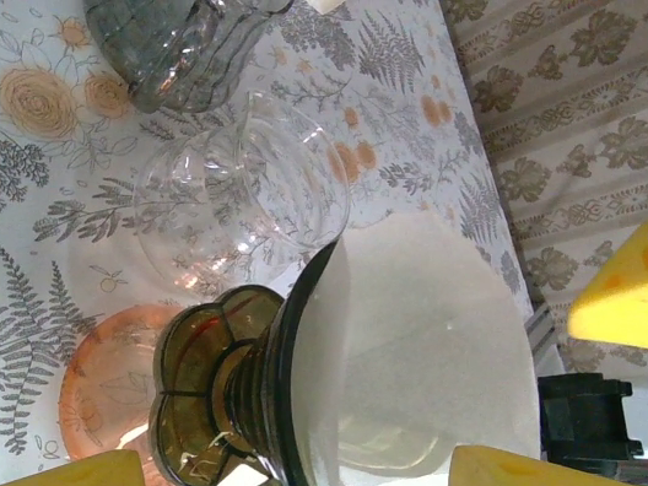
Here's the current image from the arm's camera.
The correct sideways move for the gripper to avoid the pink cup located at (92, 392) is to the right.
Side of the gripper the dark green dripper located at (222, 404) is on (as seen in the image): left
